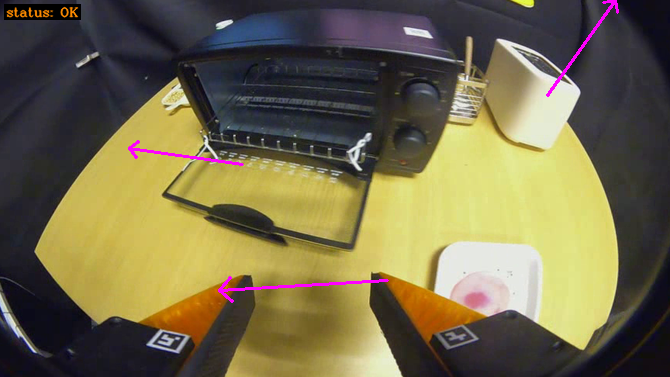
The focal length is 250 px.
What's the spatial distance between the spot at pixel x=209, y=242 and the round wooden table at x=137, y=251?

14.2 cm

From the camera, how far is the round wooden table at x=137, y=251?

29.9 cm

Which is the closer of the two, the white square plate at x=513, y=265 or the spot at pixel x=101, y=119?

the white square plate at x=513, y=265

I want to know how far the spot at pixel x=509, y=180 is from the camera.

32.8 cm

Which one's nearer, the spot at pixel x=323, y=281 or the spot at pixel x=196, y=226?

the spot at pixel x=323, y=281

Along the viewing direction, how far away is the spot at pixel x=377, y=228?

30.9 cm

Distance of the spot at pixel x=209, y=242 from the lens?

30.8 cm

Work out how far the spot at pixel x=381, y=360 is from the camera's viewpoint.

21.2 cm

